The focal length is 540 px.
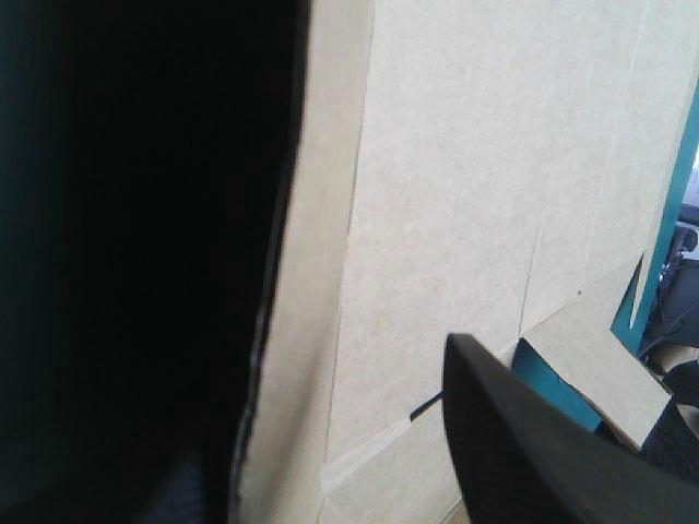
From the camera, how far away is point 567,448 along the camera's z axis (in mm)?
74

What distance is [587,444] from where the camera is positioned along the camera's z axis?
0.07 m

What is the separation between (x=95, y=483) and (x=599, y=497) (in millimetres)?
60

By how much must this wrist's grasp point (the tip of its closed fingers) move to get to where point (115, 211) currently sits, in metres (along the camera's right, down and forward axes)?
(-0.046, -0.036, -0.016)

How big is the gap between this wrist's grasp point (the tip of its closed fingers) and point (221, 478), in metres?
0.04

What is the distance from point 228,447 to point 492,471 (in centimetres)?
4.4

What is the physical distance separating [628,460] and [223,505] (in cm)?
6.2

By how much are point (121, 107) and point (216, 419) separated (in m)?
0.06

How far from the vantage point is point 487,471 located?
0.09 meters

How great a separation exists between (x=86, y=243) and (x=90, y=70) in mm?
31

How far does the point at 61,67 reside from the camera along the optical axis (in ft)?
0.30

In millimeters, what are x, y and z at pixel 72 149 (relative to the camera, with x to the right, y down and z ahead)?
(-48, -15, 95)

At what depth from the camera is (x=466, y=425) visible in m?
0.10

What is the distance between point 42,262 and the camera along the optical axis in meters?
0.10

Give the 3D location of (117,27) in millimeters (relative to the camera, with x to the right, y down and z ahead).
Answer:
(-40, -37, 96)

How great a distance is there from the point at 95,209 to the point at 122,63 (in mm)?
27

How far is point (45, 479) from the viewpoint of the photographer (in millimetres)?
110

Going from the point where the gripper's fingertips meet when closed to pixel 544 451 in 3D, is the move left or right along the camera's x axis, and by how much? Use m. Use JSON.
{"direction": "right", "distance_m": 0.025}

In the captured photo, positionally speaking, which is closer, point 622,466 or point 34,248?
point 622,466

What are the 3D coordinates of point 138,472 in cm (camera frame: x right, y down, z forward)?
(-2.6, 3.0, 7.0)

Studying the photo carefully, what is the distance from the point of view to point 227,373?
9.8 centimetres

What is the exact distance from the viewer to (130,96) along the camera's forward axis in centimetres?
10.1

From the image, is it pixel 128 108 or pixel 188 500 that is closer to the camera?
pixel 188 500

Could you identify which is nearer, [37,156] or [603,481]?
[603,481]
